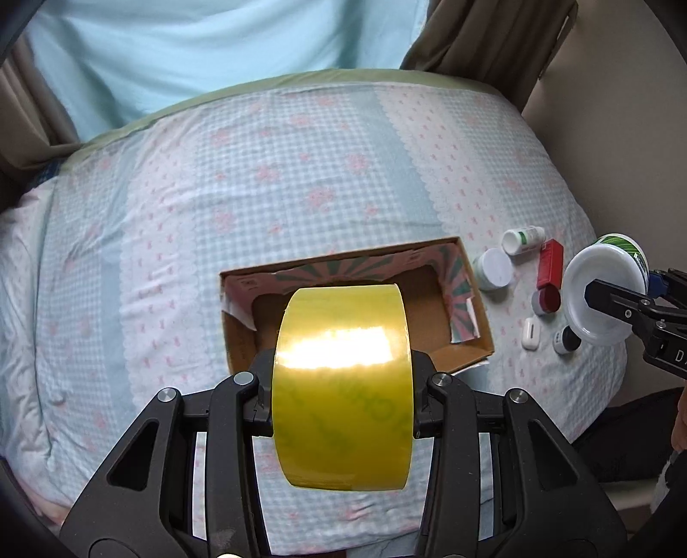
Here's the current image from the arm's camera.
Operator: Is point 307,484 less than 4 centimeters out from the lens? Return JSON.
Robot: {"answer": false}
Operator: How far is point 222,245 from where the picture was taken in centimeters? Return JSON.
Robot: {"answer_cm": 40.2}
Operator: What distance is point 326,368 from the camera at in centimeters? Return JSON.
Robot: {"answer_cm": 7.7}
